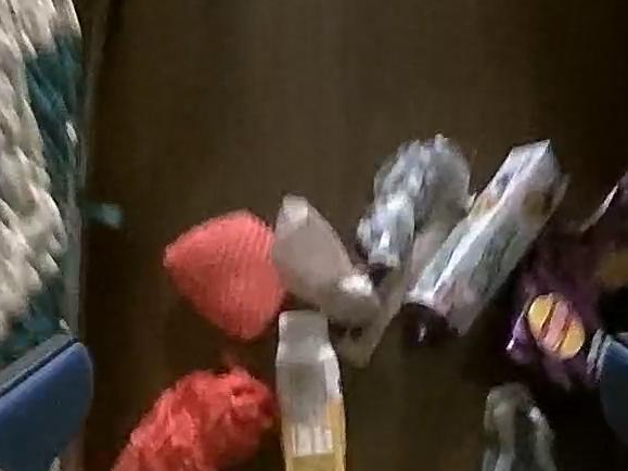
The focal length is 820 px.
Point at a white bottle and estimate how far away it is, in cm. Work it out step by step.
Position in the image: (318, 268)
Edge pixels: (288, 290), (346, 247)
Apparent size = sqrt((346 - 288)**2 + (290 - 247)**2) = 72 px
Actual size ~ 5.5 cm
Depth = focal length * actual size / apparent size = 820 * 5.5 / 72 = 62.6 cm
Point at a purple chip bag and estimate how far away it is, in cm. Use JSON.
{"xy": [575, 295], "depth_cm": 66.3}
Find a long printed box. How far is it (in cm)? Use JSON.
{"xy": [494, 252], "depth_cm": 65.2}
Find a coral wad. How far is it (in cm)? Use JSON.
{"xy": [226, 284], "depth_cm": 63.5}
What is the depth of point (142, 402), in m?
0.629
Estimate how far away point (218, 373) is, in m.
0.642
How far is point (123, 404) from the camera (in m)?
0.626
